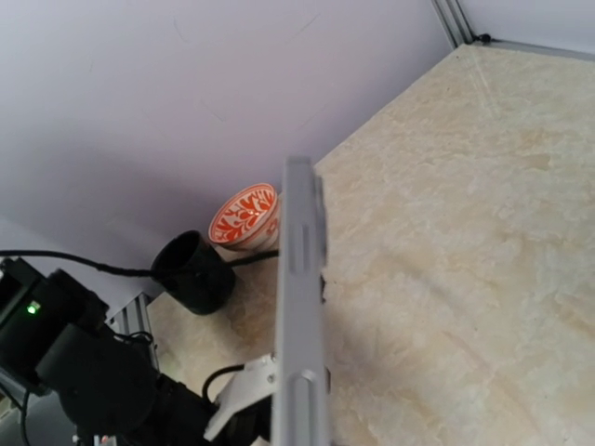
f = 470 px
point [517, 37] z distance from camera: 70.4 centimeters
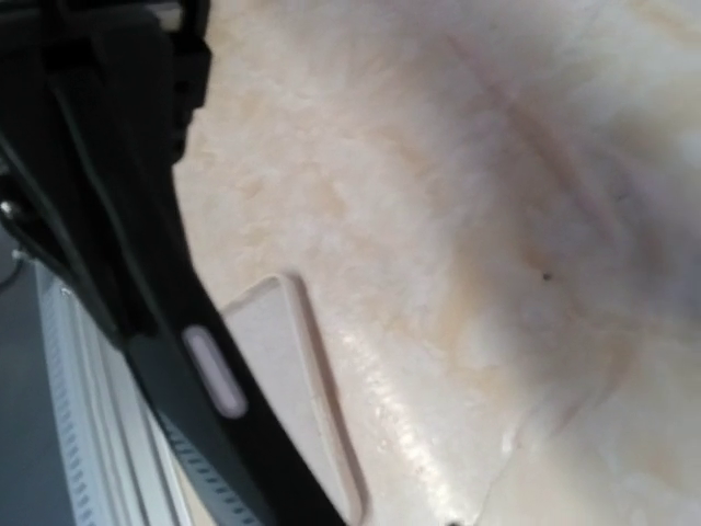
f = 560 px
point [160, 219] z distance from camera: 11.5 centimeters
